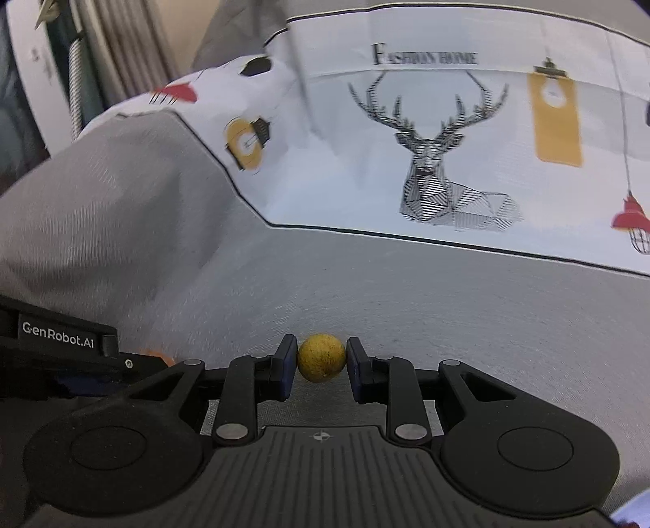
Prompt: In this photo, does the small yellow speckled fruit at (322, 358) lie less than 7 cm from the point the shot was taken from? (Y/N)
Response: N.

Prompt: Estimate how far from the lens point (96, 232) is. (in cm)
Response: 18.3 cm.

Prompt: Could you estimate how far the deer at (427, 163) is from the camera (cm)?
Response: 30.8 cm.

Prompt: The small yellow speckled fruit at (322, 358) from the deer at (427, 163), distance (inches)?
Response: 10.6 in.

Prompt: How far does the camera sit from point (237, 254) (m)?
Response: 0.293 m.

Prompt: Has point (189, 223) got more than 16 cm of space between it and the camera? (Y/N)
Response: Y.

